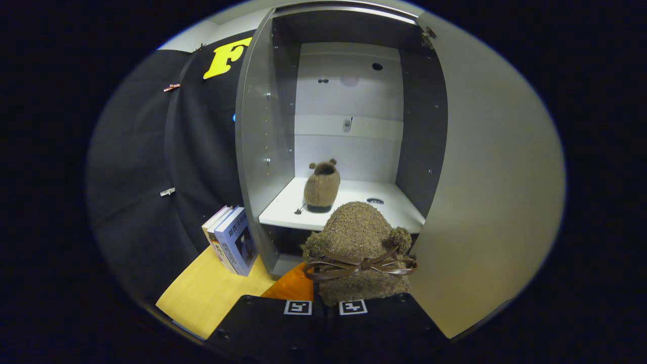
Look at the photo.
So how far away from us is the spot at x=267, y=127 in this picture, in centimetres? 32
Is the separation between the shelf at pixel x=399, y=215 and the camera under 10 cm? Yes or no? no
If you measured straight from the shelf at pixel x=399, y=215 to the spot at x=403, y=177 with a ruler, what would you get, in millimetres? 186
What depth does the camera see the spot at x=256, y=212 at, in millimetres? 309
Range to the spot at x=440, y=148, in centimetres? 26
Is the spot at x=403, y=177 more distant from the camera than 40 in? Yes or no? no
